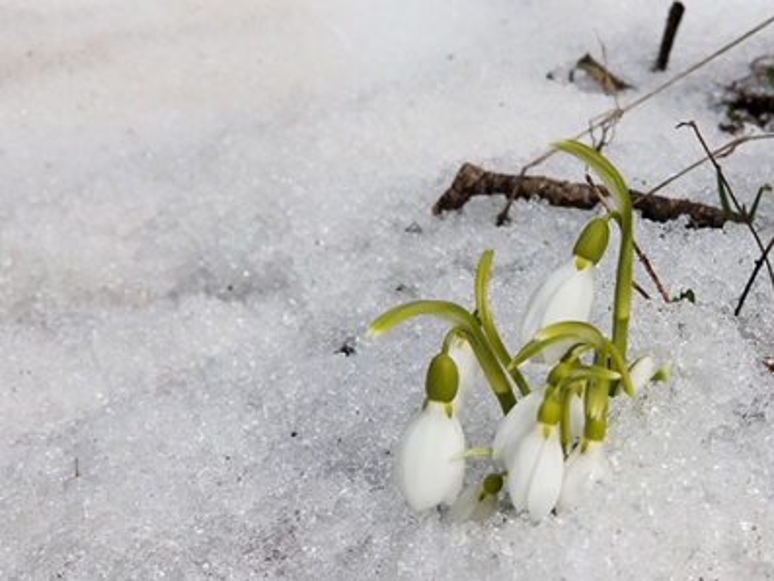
Prompt: The clump of snowdrops at (533, 414) to the fallen branch at (570, 195), how far?
Response: Approximately 0.145m.

Prompt: How far would I have to move to get from the surface at (652, 402) to the snowdrop flower at (433, 443) in a straight line?
Response: That's roughly 0.057m.

Prompt: How far into the scene is the clump of snowdrops at (533, 414), counting from the camera?
Response: It's about 0.325m away.

Prompt: Depth order question: does the snowdrop flower at (433, 443) come after the fallen branch at (570, 195) going away from the camera?
Response: nope

Prompt: Is it the surface at (617, 8) or the green flower stem at (626, 236) that's farther from the camera?
Response: The surface at (617, 8) sits farther back.

Prompt: Is the surface at (652, 402) less than 0.8m out from the lens?
Response: yep

